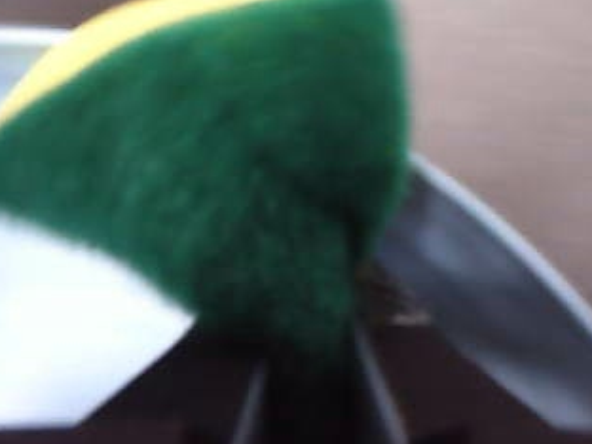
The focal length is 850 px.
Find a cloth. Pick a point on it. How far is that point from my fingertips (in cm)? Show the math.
Where the fingertips would meet: at (308, 263), depth: about 13.4 cm
Cloth: at (228, 160), depth: about 9.9 cm
Ahead = object depth - fingertip depth = 9.9 - 13.4 = -3.5 cm
Right of the fingertips: about -0.9 cm
Down from the fingertips: about -1.9 cm
Total distance = sqrt(ahead^2 + right^2 + down^2) = sqrt((-3.5)^2 + (-0.9)^2 + (-1.9)^2) = 4.1 cm
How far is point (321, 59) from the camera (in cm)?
10.1
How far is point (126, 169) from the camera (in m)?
0.098
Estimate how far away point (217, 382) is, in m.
0.088
